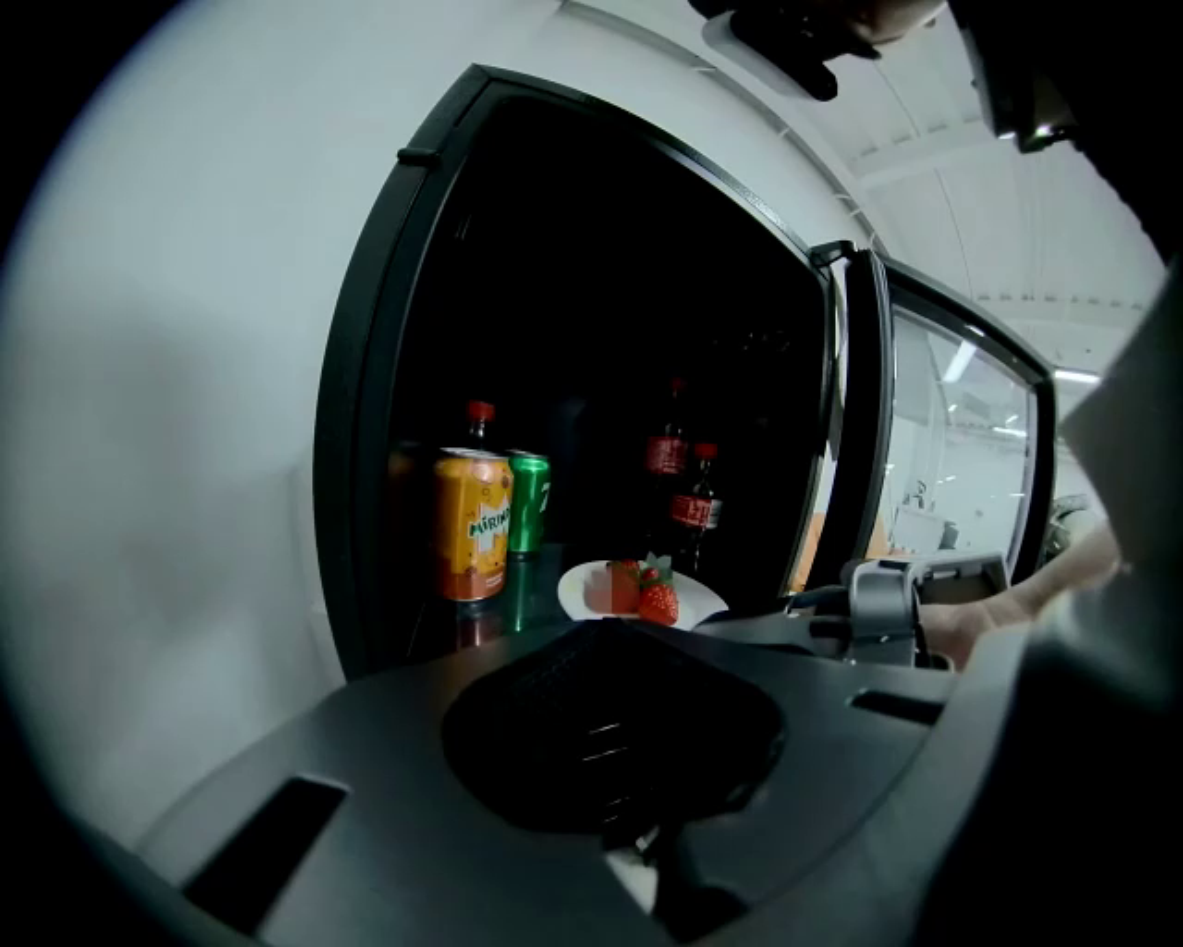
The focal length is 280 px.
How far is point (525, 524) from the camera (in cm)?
29.9
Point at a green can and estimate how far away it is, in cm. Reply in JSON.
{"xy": [529, 504], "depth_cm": 29.6}
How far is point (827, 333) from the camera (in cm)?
20.7
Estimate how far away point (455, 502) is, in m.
0.18
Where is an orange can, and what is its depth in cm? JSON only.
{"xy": [475, 526], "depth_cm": 18.5}
